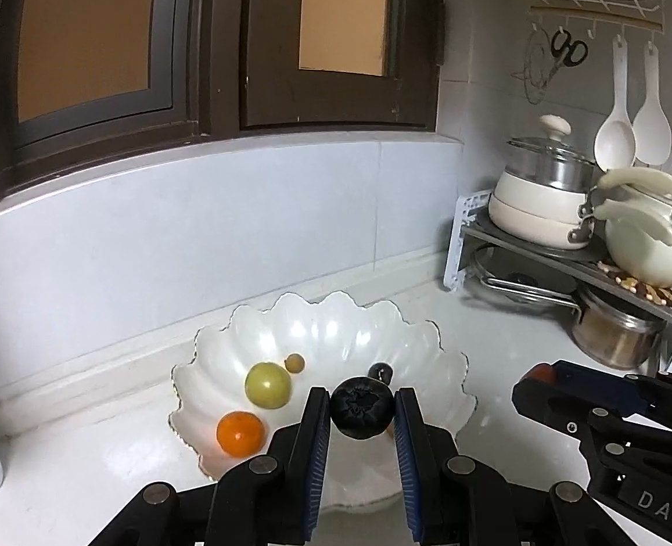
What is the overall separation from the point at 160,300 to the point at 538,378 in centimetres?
37.4

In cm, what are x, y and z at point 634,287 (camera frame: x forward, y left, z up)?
(35.3, -39.5, -0.8)

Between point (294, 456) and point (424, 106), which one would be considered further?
point (424, 106)

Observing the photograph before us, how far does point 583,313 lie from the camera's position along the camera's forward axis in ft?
1.416

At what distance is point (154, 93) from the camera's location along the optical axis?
1.301 feet

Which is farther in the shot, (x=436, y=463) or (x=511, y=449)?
(x=511, y=449)

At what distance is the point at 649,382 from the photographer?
0.386 feet

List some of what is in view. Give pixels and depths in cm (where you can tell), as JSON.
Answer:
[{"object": "cream kettle", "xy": [650, 236], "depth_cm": 32.2}, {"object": "green fruit", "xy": [266, 386], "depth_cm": 33.0}, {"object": "blueberry", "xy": [360, 410], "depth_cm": 11.1}, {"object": "small tan fruit", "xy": [295, 362]}, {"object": "corner rack", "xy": [568, 256], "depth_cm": 41.4}, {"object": "white scalloped bowl", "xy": [401, 330], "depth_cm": 40.1}]

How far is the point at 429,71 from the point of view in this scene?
539 mm

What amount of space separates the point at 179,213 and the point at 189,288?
9.0cm

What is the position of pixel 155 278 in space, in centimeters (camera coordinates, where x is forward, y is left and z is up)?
(35.9, 19.9, -0.2)

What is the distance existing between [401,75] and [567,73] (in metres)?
0.272

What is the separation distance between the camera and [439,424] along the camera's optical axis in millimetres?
292

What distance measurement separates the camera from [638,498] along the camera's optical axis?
56mm

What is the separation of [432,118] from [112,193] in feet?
1.713

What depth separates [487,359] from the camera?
43.0cm

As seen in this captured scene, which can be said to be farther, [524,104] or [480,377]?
[524,104]

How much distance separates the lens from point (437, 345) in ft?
1.195
